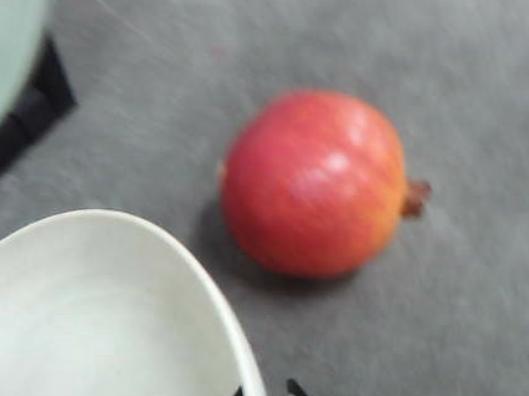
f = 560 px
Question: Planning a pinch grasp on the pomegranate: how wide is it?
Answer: Roughly 8.3 centimeters.

